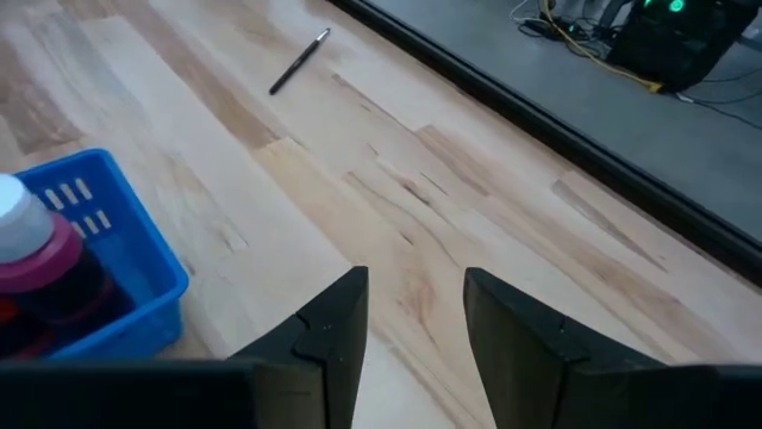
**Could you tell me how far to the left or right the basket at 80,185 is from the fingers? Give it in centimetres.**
left by 18.5 centimetres

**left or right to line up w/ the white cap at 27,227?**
left

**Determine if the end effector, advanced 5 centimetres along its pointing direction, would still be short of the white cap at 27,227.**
no

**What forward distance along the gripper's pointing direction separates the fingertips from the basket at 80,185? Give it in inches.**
4.6 inches

